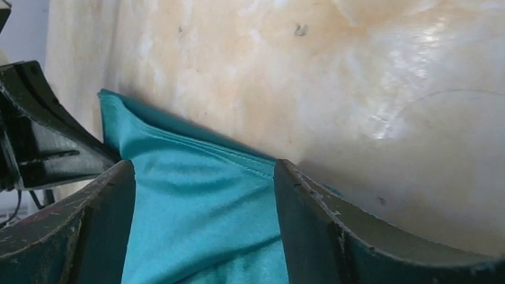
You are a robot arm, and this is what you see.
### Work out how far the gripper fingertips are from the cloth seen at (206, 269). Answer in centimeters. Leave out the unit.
7.9

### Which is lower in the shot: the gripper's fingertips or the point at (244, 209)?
the point at (244, 209)

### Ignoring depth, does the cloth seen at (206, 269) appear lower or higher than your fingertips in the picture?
lower

